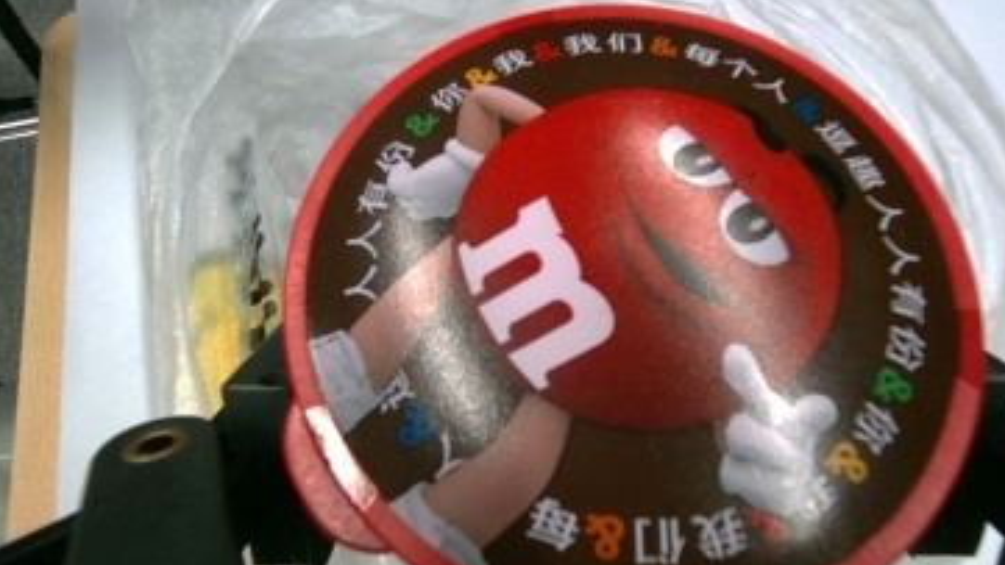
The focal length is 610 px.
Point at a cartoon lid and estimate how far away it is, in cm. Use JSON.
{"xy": [636, 338], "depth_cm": 7.2}
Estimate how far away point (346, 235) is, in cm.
7.6
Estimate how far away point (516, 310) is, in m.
0.074
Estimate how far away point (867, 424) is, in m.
0.068
